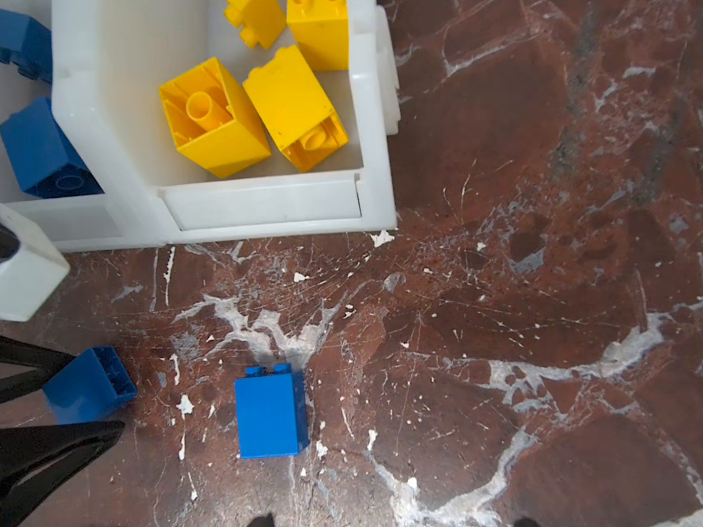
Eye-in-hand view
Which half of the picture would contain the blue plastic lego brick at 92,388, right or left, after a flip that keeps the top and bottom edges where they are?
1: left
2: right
2: right
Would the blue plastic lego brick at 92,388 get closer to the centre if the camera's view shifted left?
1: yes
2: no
1: yes
